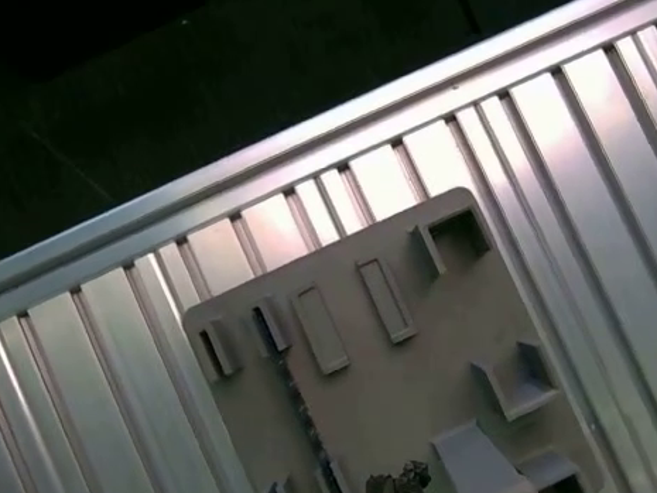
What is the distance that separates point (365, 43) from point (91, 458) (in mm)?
1020

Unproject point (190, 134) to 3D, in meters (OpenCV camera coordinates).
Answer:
(-0.289, -0.234, 1.197)

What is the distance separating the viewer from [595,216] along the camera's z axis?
36.3 cm

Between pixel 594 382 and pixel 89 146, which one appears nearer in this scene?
pixel 594 382

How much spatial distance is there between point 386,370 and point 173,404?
0.468 ft

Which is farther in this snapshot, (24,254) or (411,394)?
(24,254)

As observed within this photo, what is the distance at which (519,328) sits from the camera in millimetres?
353

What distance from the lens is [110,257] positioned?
1.256 ft

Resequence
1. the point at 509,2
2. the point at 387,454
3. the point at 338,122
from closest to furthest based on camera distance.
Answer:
the point at 387,454 < the point at 338,122 < the point at 509,2

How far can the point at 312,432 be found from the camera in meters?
0.354

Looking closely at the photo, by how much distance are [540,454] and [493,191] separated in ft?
0.564

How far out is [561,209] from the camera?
0.366 metres

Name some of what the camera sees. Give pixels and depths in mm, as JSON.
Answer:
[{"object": "ram", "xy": [297, 406], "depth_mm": 359}, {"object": "tray", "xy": [386, 386], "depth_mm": 356}]

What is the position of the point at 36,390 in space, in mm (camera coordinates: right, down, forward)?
(-195, 97, 378)

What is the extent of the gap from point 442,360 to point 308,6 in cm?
103.7

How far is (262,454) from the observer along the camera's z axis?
360 millimetres

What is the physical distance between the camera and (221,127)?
1.193 meters

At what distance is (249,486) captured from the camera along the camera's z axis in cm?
36.4
